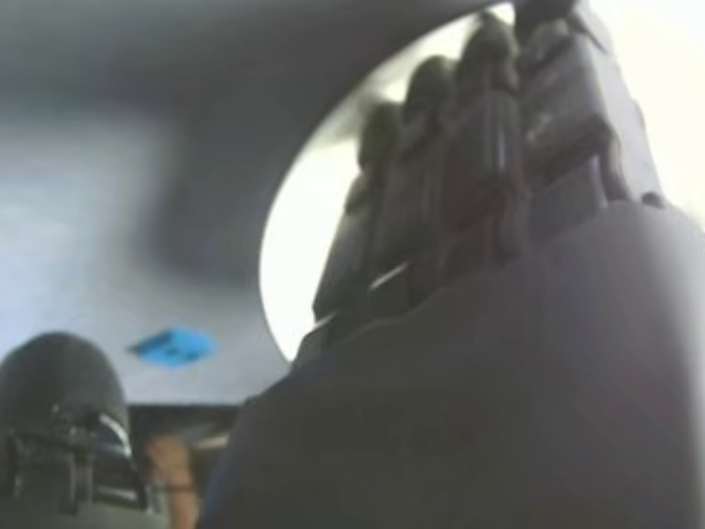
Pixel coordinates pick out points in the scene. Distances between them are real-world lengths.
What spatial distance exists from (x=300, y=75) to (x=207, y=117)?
32 mm

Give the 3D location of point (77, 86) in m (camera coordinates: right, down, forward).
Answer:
(-0.072, -0.047, 0.163)

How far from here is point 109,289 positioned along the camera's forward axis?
0.912 feet

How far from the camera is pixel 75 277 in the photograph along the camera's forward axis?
0.260 m

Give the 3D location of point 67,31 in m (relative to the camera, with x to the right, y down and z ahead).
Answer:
(-0.067, -0.055, 0.146)

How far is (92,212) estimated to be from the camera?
0.719 ft

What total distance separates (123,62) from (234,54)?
0.095ft

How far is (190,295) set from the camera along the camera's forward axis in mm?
314

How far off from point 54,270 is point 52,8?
133mm

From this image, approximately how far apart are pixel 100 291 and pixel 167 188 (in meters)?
0.081

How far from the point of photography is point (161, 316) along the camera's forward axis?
327mm

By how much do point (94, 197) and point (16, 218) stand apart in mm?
25

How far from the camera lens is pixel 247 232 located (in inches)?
10.67

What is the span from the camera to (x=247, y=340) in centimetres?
41.2

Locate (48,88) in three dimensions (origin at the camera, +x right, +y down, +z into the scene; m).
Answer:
(-0.078, -0.045, 0.161)

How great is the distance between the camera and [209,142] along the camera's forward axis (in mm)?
204

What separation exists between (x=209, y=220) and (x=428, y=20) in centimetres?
11.9

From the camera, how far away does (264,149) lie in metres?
0.218
